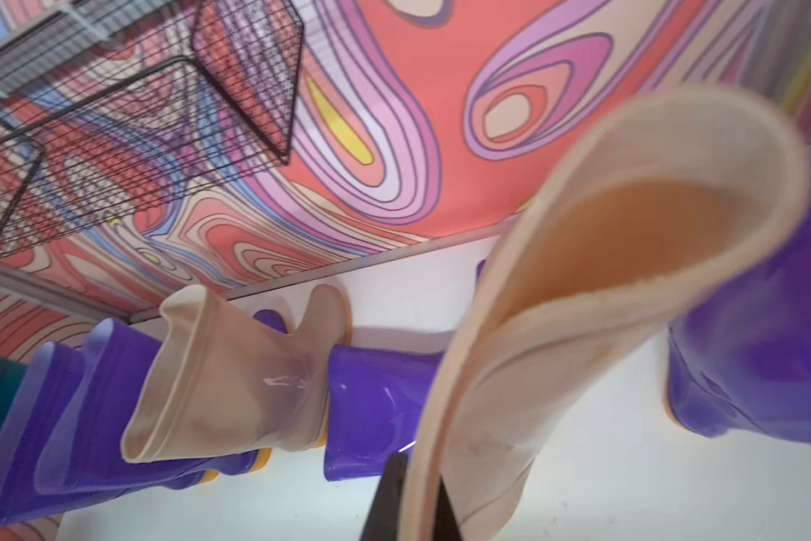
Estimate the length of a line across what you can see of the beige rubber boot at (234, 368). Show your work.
True size ≈ 15.0 cm
Edges: (234, 306), (235, 452)
Apparent size = sqrt((235 - 234)^2 + (452 - 306)^2) = 146 px
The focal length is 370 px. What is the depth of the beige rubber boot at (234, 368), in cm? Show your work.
Depth = focal length * true size / apparent size = 370 * 15.0 / 146 = 38.0 cm
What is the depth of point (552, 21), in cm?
37.2
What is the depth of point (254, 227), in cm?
63.6
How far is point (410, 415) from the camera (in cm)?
46.6
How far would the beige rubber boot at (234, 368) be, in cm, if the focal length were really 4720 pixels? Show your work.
Depth = focal length * true size / apparent size = 4720 * 15.0 / 146 = 484.9 cm
